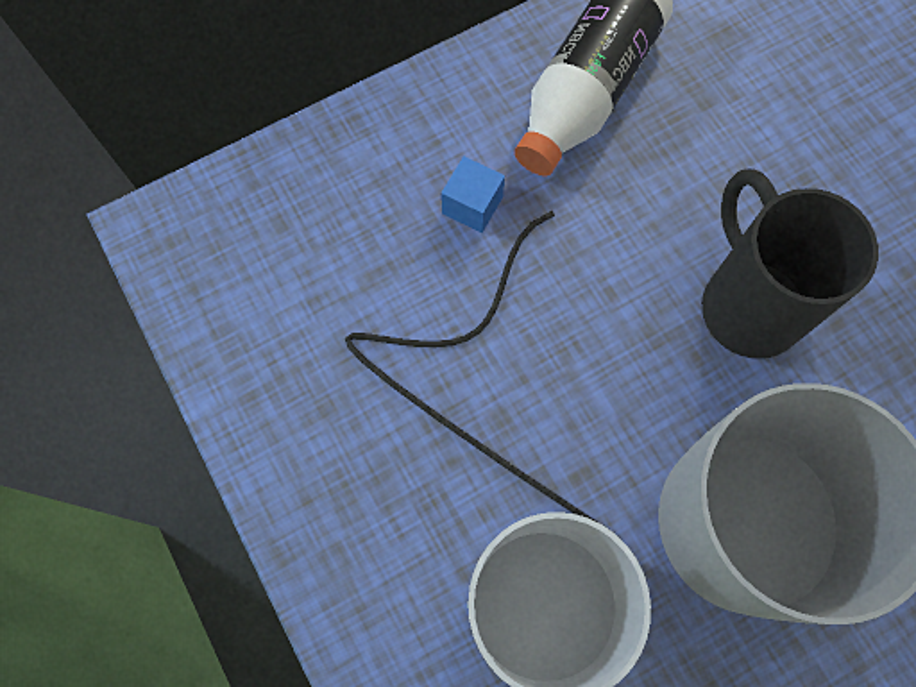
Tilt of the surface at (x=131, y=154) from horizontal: 90 deg
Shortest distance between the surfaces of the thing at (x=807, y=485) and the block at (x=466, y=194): 20.0 centimeters
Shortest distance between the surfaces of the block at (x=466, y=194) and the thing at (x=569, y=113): 2.1 centimeters
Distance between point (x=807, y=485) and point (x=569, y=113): 28.5 centimeters
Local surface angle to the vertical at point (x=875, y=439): 1 deg
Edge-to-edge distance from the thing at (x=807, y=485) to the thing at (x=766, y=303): 4.8 centimeters
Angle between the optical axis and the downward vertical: 17 deg
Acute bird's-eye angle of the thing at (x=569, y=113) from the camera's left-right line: 59 deg
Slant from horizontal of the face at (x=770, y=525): 0 deg
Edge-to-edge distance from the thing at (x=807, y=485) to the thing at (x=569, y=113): 20.2 centimeters
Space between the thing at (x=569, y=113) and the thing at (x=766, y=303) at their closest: 9.6 centimeters
